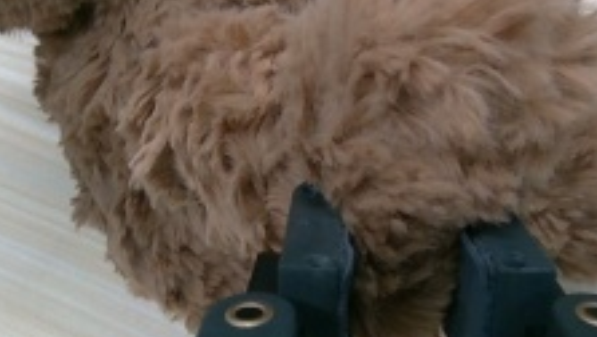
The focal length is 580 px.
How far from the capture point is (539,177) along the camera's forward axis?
8.5 centimetres

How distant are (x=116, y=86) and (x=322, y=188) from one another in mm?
79

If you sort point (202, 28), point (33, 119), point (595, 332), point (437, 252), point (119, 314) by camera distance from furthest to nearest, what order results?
point (33, 119) > point (119, 314) > point (202, 28) > point (437, 252) > point (595, 332)

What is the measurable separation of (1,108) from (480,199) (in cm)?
28.2

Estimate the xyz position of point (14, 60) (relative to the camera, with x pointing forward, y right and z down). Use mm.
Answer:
(316, -147, -56)

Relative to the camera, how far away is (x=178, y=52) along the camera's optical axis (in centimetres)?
11.9

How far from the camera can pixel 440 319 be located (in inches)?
3.51

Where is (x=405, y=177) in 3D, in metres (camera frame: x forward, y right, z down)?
(0.081, 0.015, 0.001)

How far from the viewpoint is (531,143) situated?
81mm

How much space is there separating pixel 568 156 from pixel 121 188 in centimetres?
10.3

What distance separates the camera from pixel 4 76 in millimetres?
312

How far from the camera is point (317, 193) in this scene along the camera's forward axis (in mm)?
90

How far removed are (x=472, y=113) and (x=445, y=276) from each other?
0.99 inches

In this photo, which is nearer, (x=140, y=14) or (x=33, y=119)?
(x=140, y=14)

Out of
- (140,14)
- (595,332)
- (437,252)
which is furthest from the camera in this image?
(140,14)

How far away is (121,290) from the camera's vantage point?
0.239 metres

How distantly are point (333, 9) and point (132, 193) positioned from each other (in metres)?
0.072

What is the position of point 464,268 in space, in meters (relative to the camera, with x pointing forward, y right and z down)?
(0.079, 0.023, 0.014)

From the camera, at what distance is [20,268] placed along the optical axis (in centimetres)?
25.3

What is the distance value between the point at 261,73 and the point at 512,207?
0.159 ft

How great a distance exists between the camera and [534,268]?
0.231 feet

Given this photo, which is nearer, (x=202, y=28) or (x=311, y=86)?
(x=311, y=86)
